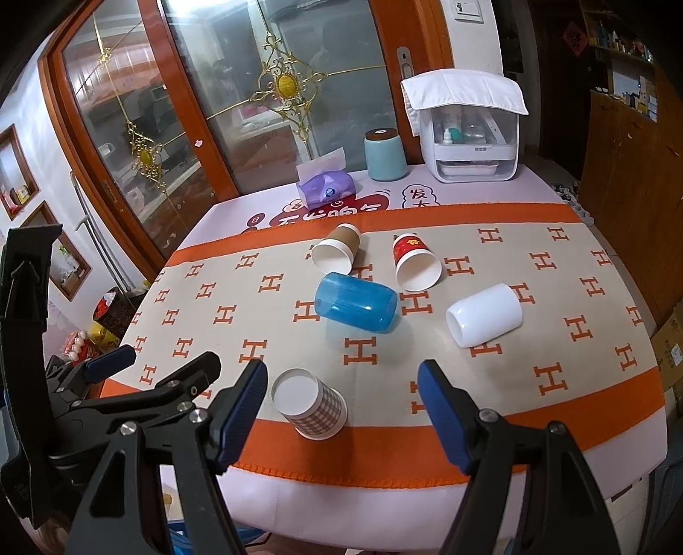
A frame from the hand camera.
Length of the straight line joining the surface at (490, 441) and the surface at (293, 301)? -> approx. 40.7 centimeters
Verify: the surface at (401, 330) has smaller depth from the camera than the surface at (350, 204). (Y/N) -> Y
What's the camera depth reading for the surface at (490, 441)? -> approx. 6.7 centimeters
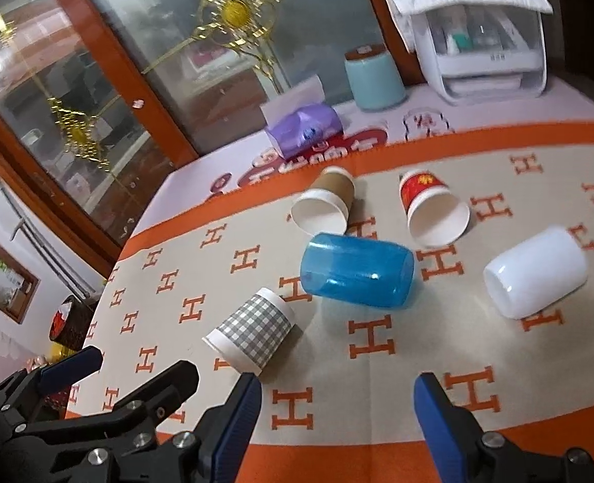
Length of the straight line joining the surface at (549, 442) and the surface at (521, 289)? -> approx. 13.6 centimeters
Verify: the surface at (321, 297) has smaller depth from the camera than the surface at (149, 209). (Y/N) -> Y
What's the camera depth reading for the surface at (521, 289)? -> approx. 20.8 centimeters
